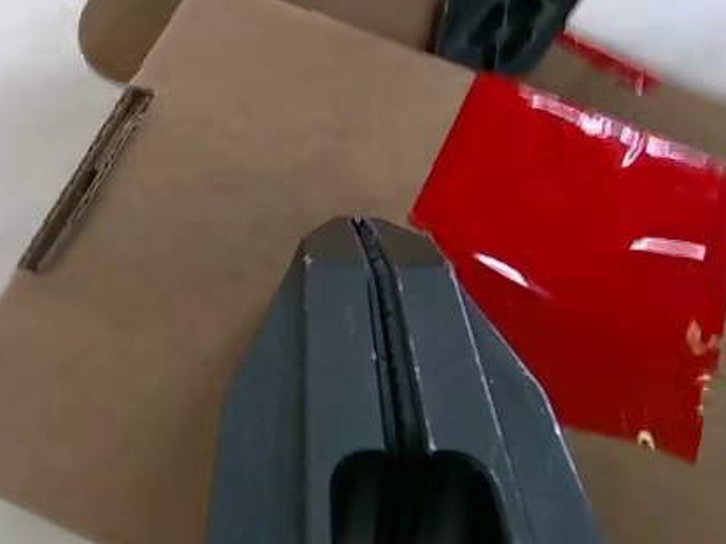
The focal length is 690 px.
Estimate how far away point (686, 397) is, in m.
0.097
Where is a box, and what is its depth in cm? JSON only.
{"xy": [282, 107], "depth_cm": 11.2}
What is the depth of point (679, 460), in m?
0.093
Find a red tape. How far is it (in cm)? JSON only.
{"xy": [585, 228], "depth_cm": 10.8}
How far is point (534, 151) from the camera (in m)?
0.113
